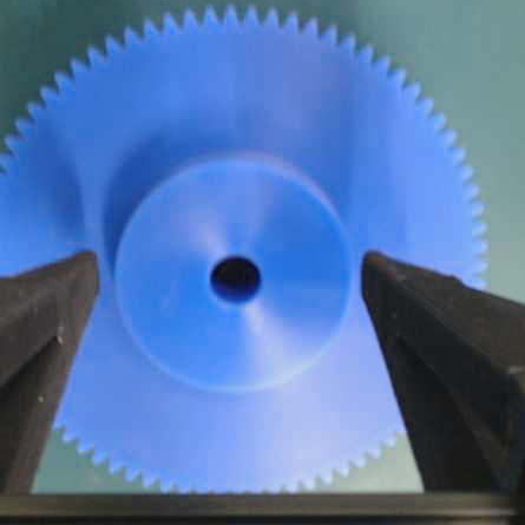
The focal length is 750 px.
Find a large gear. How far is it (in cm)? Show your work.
Location: (231, 156)
Edge pixels: (125, 32), (352, 460)
Size in the image = √((352 − 125)² + (460 − 32)²) = 484 px
Real size ≈ 11.3 cm
Distance from the camera = focal length × real size ÷ size in the image = 750 × 11.3 ÷ 484 = 17.5 cm
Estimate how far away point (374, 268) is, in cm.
15.6
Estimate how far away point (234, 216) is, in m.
0.164
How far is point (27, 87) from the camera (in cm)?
17.6
